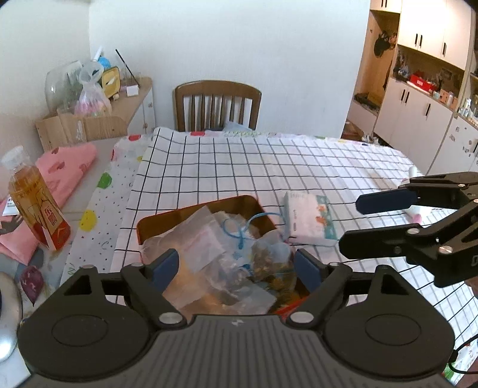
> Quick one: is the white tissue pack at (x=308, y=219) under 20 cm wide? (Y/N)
Y
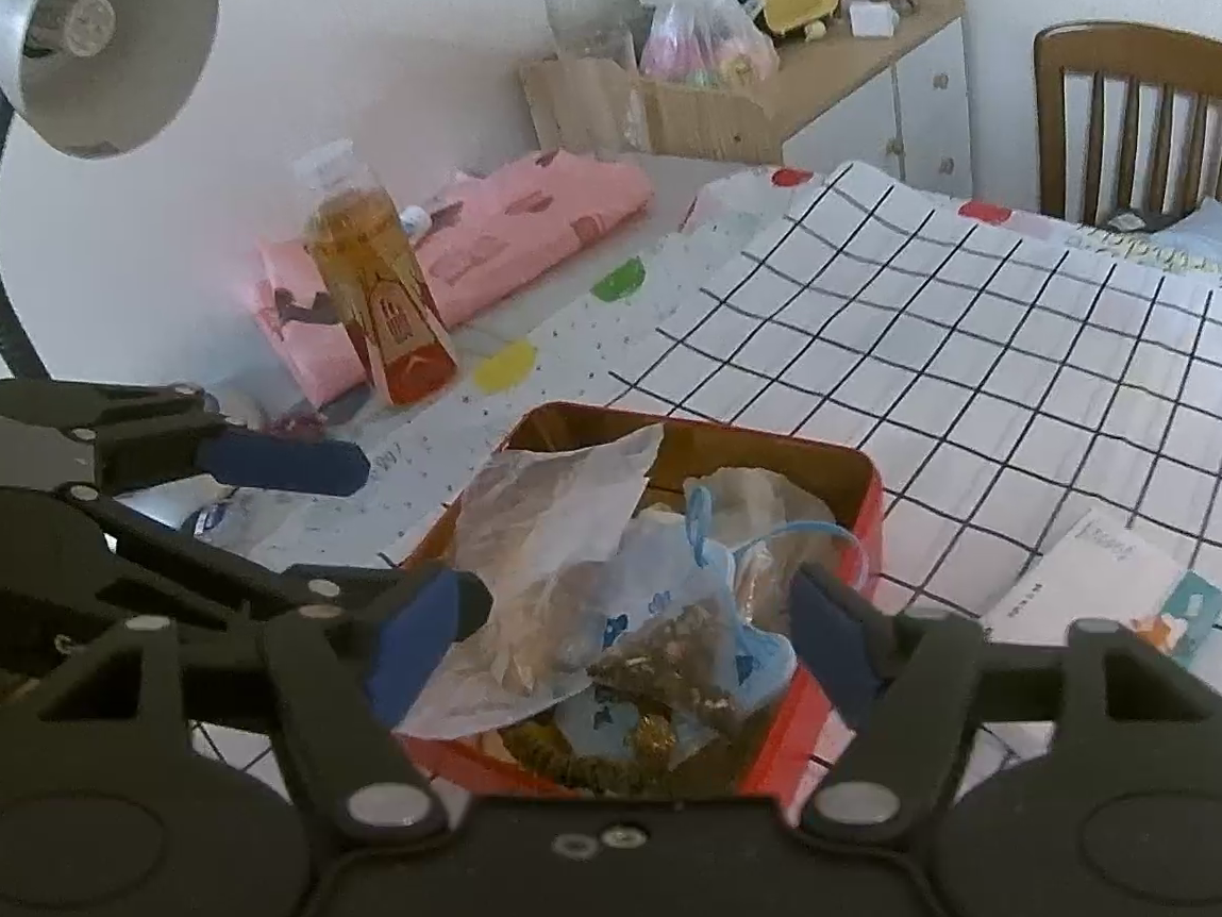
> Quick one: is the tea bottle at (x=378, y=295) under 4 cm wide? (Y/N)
N
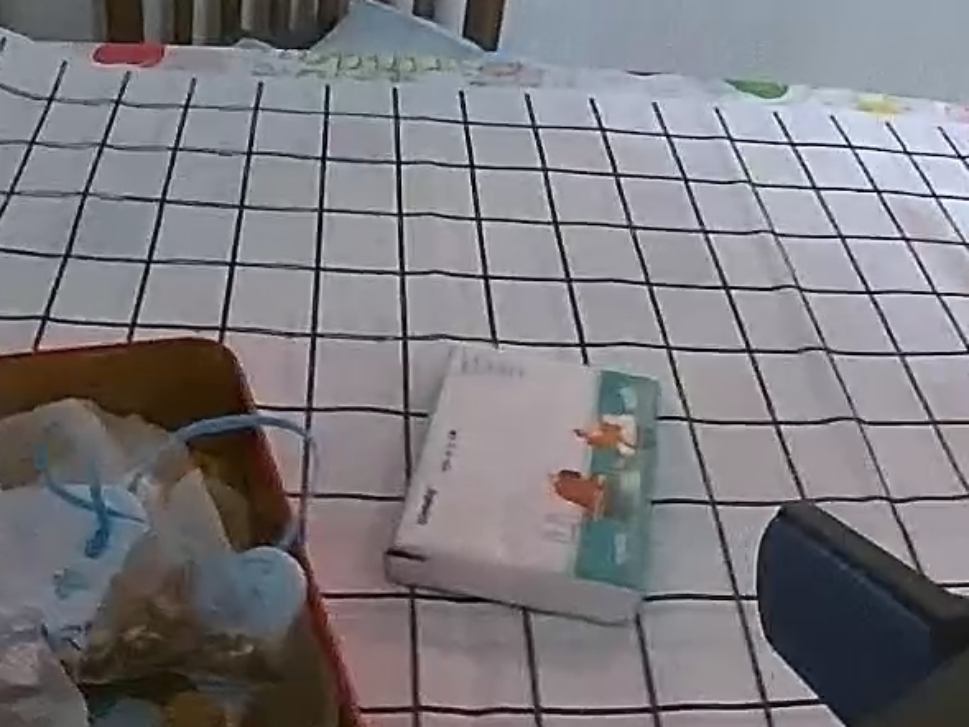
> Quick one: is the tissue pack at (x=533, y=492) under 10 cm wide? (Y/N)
Y
